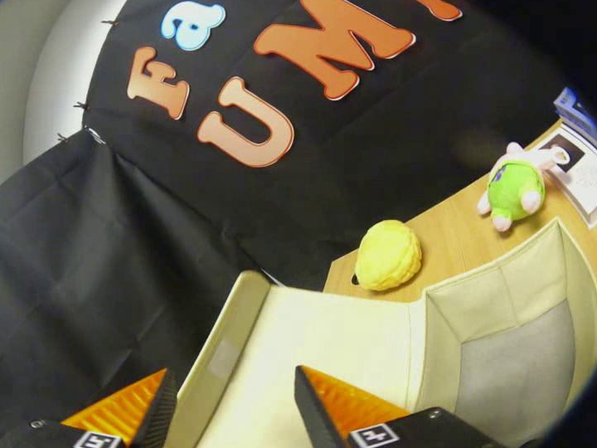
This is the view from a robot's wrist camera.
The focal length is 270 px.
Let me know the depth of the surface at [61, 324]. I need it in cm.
About 57.3 cm
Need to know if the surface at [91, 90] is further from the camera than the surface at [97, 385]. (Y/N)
Y
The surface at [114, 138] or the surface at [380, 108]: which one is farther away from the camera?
The surface at [114, 138]
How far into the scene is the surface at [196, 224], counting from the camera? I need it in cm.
About 96.3 cm
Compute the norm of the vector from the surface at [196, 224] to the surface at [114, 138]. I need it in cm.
About 59.3 cm
